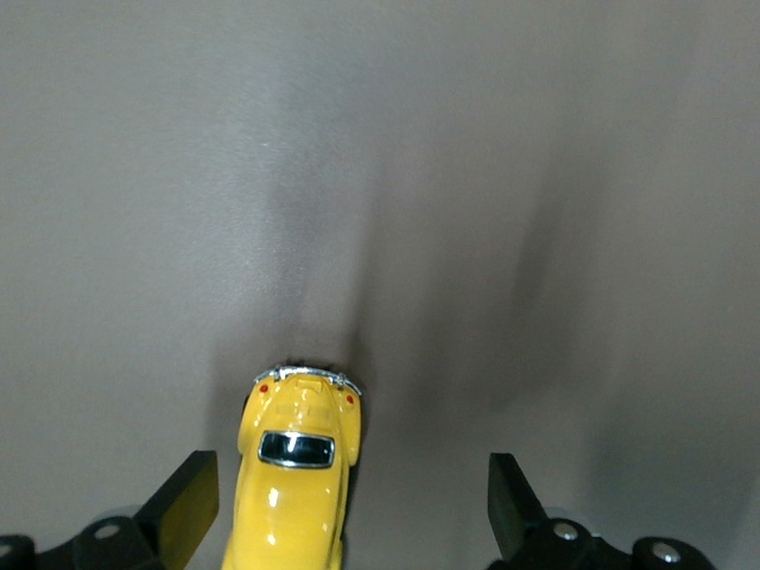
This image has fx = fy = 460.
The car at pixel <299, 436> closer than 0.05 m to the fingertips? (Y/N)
Y.
